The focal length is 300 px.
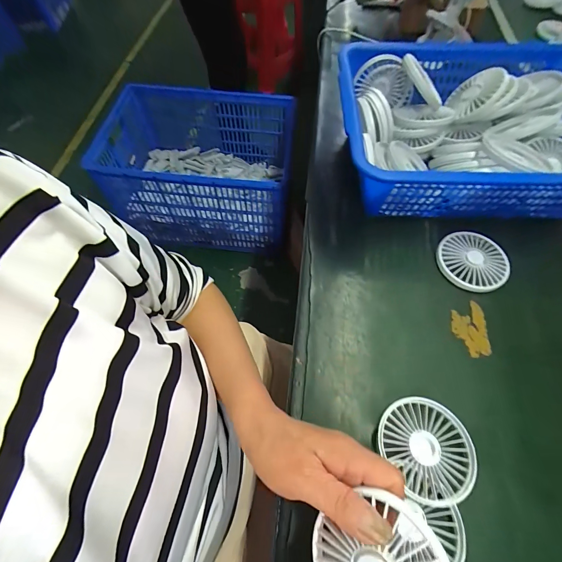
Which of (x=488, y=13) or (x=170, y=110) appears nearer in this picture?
(x=488, y=13)

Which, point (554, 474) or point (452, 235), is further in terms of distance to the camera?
point (452, 235)

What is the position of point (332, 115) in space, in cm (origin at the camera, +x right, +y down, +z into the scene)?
(9.4, -29.9, 54.6)

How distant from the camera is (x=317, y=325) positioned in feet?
1.21

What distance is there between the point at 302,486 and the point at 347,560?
57 mm

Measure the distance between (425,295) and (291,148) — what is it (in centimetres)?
107.8

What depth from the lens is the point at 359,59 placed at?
1.504 feet

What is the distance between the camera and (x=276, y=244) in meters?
1.17

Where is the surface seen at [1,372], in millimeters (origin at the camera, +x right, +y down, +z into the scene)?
(-135, 44, 146)

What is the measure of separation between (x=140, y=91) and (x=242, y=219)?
566 mm

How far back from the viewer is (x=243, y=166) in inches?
49.99

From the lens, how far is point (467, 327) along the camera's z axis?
0.36 meters

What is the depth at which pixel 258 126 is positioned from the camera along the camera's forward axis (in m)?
1.17

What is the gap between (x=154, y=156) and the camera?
120.4 centimetres

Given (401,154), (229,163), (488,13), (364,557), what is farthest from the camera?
(229,163)

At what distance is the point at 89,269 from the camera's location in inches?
7.72

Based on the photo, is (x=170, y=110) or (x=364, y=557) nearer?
(x=364, y=557)

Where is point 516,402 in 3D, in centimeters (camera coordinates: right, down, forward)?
(26.0, 13.4, 33.3)

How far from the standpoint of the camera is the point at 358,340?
357 millimetres

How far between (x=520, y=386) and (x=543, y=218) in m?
0.25

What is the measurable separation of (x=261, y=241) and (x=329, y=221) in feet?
2.40

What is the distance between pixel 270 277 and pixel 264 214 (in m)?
0.25

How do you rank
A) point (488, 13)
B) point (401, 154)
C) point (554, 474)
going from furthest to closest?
point (488, 13) > point (401, 154) > point (554, 474)
